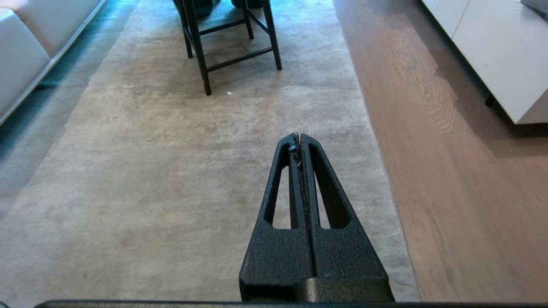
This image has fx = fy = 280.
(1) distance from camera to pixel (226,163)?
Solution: 1117 millimetres.
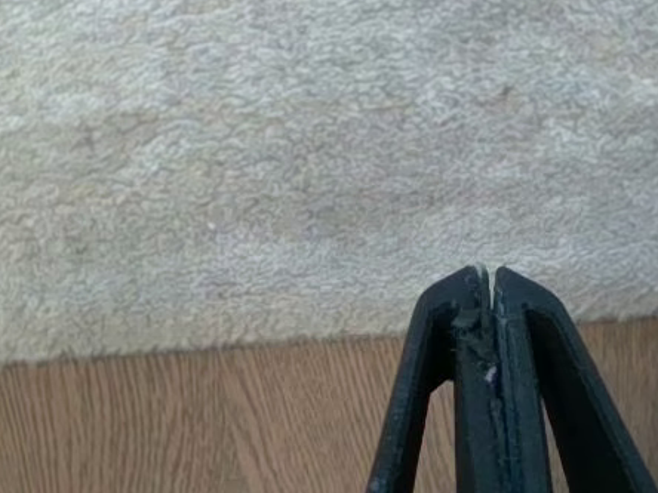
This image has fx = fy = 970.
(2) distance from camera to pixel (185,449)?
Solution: 514 millimetres.
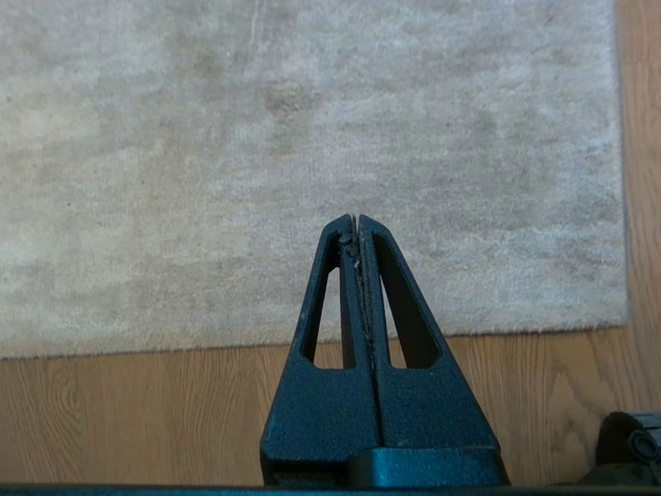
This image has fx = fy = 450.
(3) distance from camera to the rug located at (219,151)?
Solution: 606 millimetres.
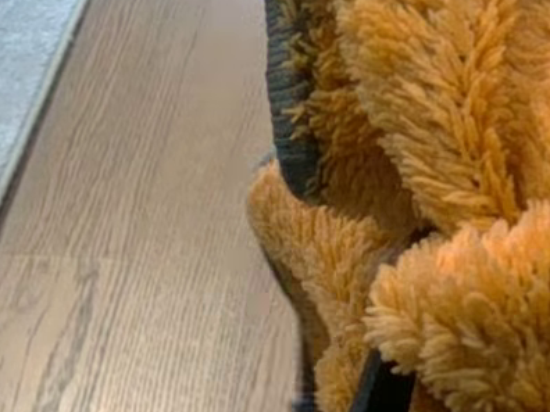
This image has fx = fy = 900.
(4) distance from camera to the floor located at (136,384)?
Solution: 837 millimetres.
